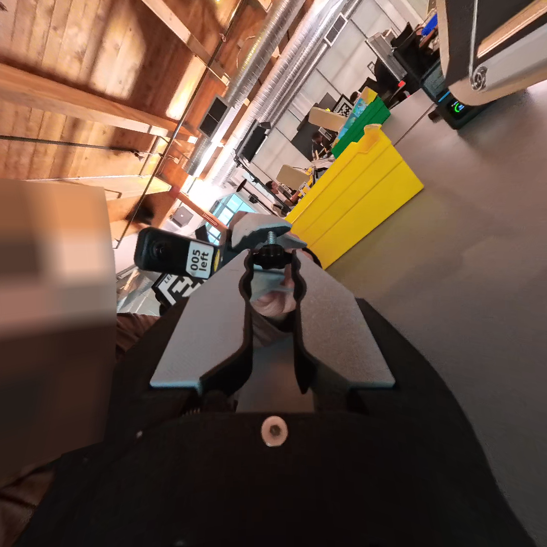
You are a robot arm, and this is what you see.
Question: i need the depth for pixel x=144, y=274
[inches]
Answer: Roughly 193.1 in from the viewpoint.

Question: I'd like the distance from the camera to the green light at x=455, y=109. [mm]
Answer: It's about 328 mm away.

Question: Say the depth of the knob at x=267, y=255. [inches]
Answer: About 5.2 in from the camera.

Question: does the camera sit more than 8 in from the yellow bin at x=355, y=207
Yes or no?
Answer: yes

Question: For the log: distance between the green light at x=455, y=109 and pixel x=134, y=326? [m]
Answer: About 0.640 m apart.

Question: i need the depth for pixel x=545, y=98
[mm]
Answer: 229 mm from the camera.

